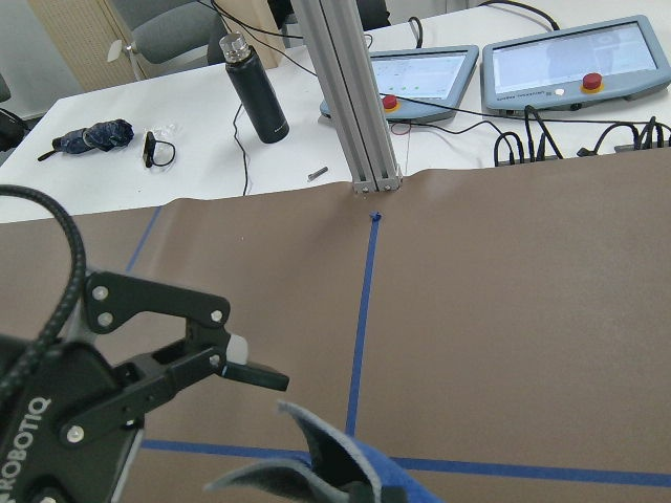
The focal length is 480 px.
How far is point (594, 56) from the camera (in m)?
0.880
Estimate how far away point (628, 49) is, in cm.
86.3
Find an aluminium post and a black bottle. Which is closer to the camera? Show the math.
Aluminium post: at (347, 95), depth ≈ 58.2 cm
Black bottle: at (257, 89), depth ≈ 97.9 cm
Compare the depths: 58.2 < 97.9
Answer: aluminium post
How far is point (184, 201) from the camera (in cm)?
83.4
